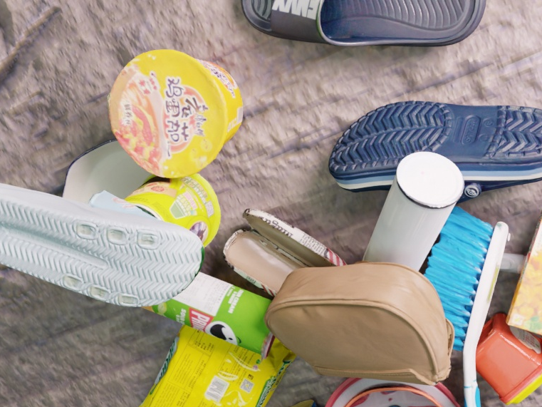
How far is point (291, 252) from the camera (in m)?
0.770
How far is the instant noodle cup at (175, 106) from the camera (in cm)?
75.9
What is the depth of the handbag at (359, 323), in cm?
71.8
